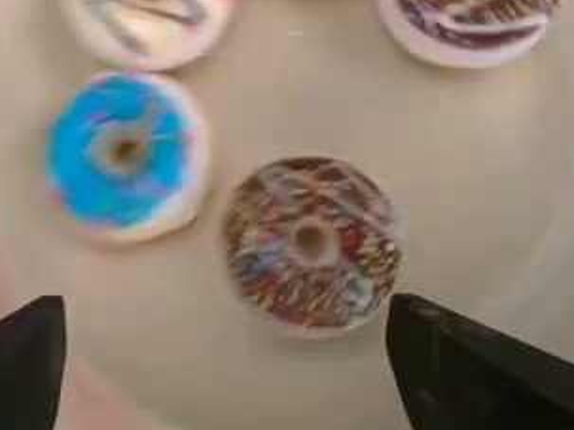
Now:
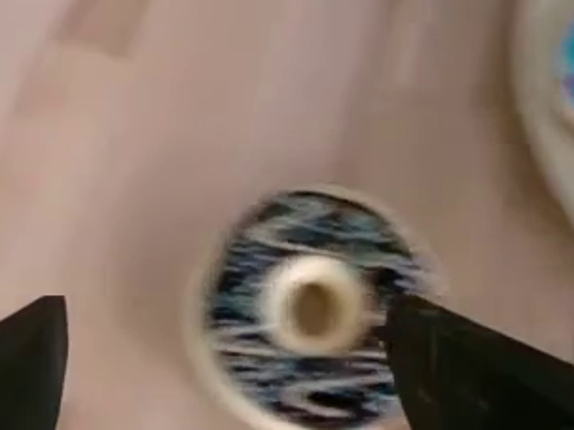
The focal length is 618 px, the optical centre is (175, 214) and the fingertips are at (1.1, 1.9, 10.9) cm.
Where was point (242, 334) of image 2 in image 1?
out of view
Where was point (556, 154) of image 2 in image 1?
[78, 279]
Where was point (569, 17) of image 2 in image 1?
[46, 119]
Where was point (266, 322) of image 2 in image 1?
out of view
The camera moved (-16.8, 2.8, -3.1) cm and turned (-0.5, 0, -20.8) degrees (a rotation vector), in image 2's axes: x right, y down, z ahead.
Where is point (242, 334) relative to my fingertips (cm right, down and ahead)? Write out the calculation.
In image 1: out of view, so can't triangulate
Depth by eye ≈ 19.2 cm
Right of the camera = (x - centre x) · depth / focal length = (242 - 175) · 19.2 / 618 = 2.1 cm
Down from the camera = (y - centre y) · depth / focal length = (334 - 214) · 19.2 / 618 = 3.7 cm
From the fingertips = (right, down, depth) - fingertips = (2.1, 3.7, 19.2) - (1.1, 1.9, 10.9) = (1.0, 1.8, 8.3) cm
Would the fingertips close on that exact spot? no
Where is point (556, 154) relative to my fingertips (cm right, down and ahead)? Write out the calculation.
In image 1: (78, 279)
Lens distortion: small
Without the rotation = (78, 279) rotated by (0.5, 0, 20.8) degrees = (62, 235)
Shift in x = 62 - 556 = -494 px
Pixels from centre = 62 - 175 = -113 px
Depth = (focal length · move right - pixels from centre · move ahead) / shift = (618 · (-16.8) - (-113) · (-3.1)) / (-494) = (-10382.4 - 350.3) / (-494) = -10732.7 / (-494) = 21.7 cm
Right of the camera = (x - centre x) · depth / focal length = (556 - 175) · 21.7 / 618 = 13.4 cm
Down from the camera = (y - centre y) · depth / focal length = (154 - 214) · 21.7 / 618 = -2.1 cm
From the fingertips = (right, down, depth) - fingertips = (13.4, -2.1, 21.7) - (1.1, 1.9, 10.9) = (12.3, -4.0, 10.8) cm
Would the fingertips close on that exact spot? no
